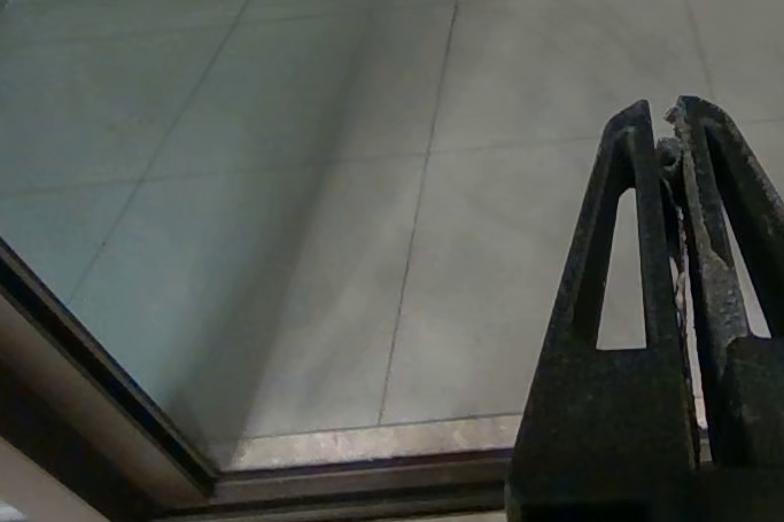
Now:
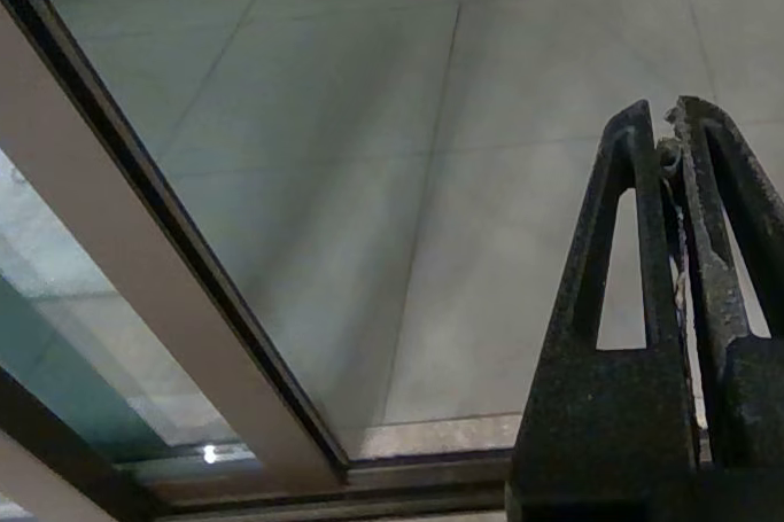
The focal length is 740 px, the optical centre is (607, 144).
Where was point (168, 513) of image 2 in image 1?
[164, 515]
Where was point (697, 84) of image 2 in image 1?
[694, 84]
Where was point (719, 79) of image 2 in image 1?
[716, 79]
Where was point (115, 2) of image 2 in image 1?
[109, 3]
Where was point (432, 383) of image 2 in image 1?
[429, 384]
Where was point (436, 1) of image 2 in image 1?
[432, 1]
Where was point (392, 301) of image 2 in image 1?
[389, 301]
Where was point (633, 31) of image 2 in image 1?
[629, 31]
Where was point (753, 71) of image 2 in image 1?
[750, 70]
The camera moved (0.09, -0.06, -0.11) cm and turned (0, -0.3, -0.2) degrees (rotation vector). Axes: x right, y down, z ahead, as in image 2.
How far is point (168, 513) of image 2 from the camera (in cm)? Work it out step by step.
Match in image 1: (164, 515)
Lens distortion: small
Corrected for the turn = (164, 515) rotated by (0, 0.3, 0.2) degrees = (168, 512)
Shift in y = 512 − 513 = -1 px, too small to triangulate
Estimated depth ≈ 105.4 cm
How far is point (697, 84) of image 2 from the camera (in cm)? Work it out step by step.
Match in image 1: (694, 84)
Lens distortion: small
Corrected for the turn = (694, 84) rotated by (0, 0.3, 0.2) degrees = (698, 84)
Shift in x = 698 − 697 = 1 px, too small to triangulate
Estimated depth ≈ 148.1 cm
